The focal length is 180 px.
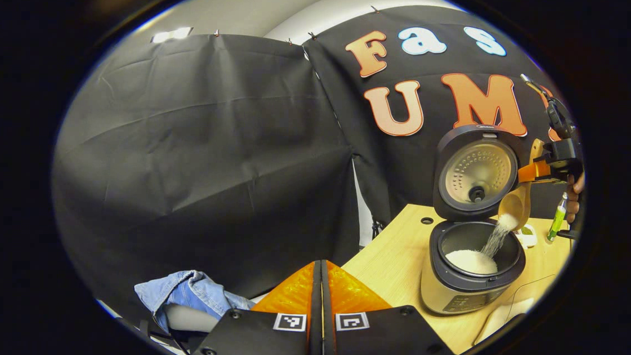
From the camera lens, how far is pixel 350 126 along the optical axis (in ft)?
3.577

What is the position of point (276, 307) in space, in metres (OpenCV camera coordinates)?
(-0.022, 0.083, 0.073)

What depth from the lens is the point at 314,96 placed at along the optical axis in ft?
3.334

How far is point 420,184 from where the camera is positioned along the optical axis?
842 millimetres

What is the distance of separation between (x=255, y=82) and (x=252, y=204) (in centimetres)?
66.3

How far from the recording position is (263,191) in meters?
0.708

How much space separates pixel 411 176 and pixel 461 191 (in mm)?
596

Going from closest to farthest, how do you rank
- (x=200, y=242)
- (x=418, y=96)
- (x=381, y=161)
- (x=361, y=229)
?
1. (x=200, y=242)
2. (x=418, y=96)
3. (x=381, y=161)
4. (x=361, y=229)

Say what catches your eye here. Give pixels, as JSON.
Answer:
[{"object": "open rice cooker", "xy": [471, 262]}]

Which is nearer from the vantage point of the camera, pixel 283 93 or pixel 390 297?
pixel 390 297

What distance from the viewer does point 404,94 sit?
2.308 feet

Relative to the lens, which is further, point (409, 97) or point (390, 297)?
point (409, 97)

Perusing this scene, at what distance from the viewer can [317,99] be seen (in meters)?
1.028

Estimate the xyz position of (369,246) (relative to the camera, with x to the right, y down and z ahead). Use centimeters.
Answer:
(20.9, 29.9, 61.4)

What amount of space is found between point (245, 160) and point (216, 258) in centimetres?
47.0

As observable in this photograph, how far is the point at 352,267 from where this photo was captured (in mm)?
503

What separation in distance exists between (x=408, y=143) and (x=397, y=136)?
74 millimetres

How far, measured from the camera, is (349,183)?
1.169 m
